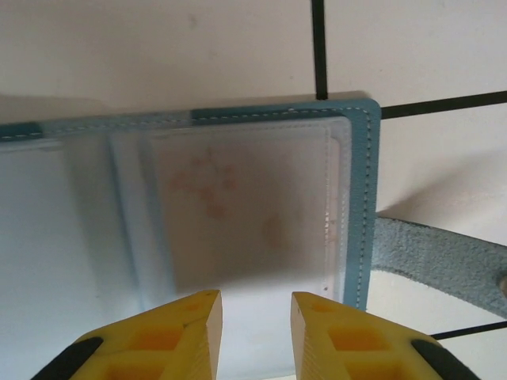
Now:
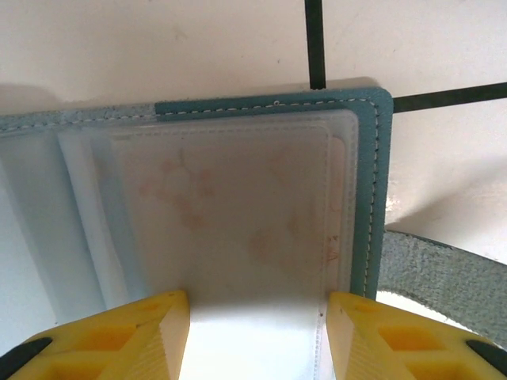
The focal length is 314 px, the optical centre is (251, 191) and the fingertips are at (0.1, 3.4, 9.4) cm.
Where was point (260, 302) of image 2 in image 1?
[275, 279]
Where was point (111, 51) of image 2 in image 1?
[156, 68]
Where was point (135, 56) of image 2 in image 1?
[176, 72]
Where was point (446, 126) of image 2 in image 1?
[421, 130]
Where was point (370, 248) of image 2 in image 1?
[364, 230]
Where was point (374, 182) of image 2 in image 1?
[367, 175]
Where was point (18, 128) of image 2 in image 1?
[76, 129]
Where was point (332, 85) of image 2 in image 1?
[333, 97]
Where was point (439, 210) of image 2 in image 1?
[419, 199]
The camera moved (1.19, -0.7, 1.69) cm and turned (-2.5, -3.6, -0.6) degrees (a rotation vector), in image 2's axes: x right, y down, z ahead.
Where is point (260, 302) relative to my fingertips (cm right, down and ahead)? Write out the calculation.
Match in image 1: (275, 279)
Lens distortion: small
Without the rotation = (275, 279) rotated by (2.5, 3.6, 0.6) degrees = (294, 265)
Shift in y = 265 - 302 = -37 px
Pixels from centre = 265 - 191 = 74 px
Depth = (focal length * move down - pixels from centre * move ahead) / shift = (314 * (-0.7) - 74 * 1.69) / (-37) = (-219.8 - 125.06) / (-37) = -344.86 / (-37) = 9.3 cm
Right of the camera = (x - centre x) * depth / focal length = (260 - 251) * 9.3 / 314 = 0.3 cm
Down from the camera = (y - centre y) * depth / focal length = (302 - 191) * 9.3 / 314 = 3.3 cm
From the fingertips = (right, down, depth) - fingertips = (0.3, 3.3, 9.3) - (0.1, 3.4, 9.4) = (0.2, -0.1, -0.1) cm
Between the fingers? yes
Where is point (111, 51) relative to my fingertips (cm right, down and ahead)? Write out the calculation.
Match in image 1: (156, 68)
Lens distortion: small
Without the rotation = (156, 68) rotated by (2.5, 3.6, 0.6) degrees = (177, 53)
Shift in x = 177 - 111 = 66 px
Pixels from centre = 177 - 251 = -74 px
Depth = (focal length * move right - pixels from centre * move ahead) / shift = (314 * 1.19 - (-74) * 1.69) / 66 = (373.66 - (-125.06)) / 66 = 498.72 / 66 = 7.6 cm
Right of the camera = (x - centre x) * depth / focal length = (111 - 251) * 7.6 / 314 = -3.4 cm
Down from the camera = (y - centre y) * depth / focal length = (51 - 191) * 7.6 / 314 = -3.4 cm
From the fingertips = (right, down, depth) - fingertips = (-3.4, -3.4, 7.6) - (0.1, 3.4, 9.4) = (-3.5, -6.8, -1.8) cm
Between the fingers? no
